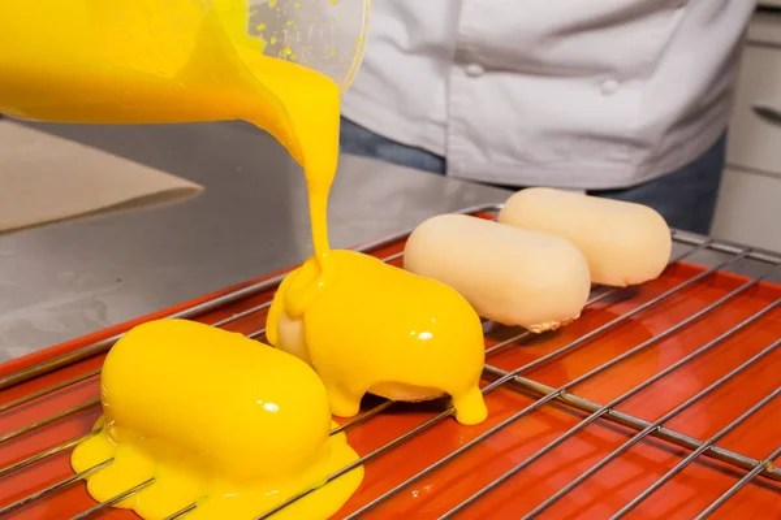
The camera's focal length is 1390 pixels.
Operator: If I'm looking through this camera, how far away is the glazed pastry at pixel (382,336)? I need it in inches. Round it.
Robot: About 18 inches.
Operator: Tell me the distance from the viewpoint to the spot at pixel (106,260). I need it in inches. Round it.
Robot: Somewhere near 24 inches.
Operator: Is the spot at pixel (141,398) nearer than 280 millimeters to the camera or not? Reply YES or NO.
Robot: NO.
